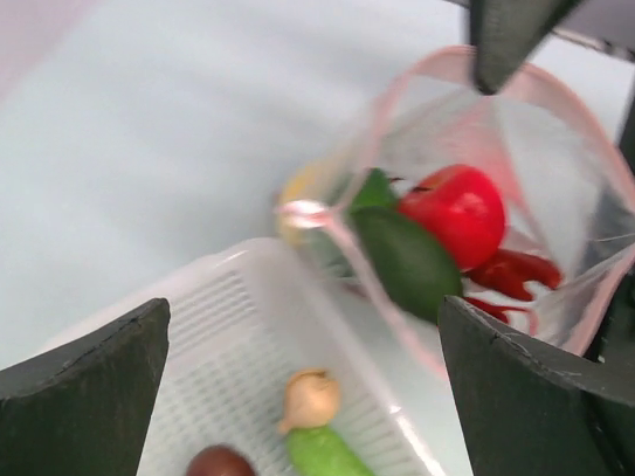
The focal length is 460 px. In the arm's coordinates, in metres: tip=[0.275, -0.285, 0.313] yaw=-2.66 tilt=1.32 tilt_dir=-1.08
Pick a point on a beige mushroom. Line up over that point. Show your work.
Beige mushroom: pixel (311, 391)
Going straight down, the gripper lands at: (314, 400)
Gap right in the picture ≈ -0.003 m
Gap up in the picture ≈ 0.006 m
Picture right, in the arm's axes = (cos(yaw), sin(yaw)) = (cos(-2.66), sin(-2.66)) = (-0.886, -0.463)
Picture up, in the arm's axes = (-sin(yaw), cos(yaw)) = (0.463, -0.886)
Move = gap right × picture right + gap up × picture up = -0.003 × (-0.886, -0.463) + 0.006 × (0.463, -0.886) = (0.005, -0.004) m
New position = tip + move = (0.275, -0.285) + (0.005, -0.004) = (0.280, -0.289) m
Distance to move = √(0.005² + (-0.004)²) = 0.006 m
Already lined up (within 0.02 m)? 0.006 < 0.02, so yes
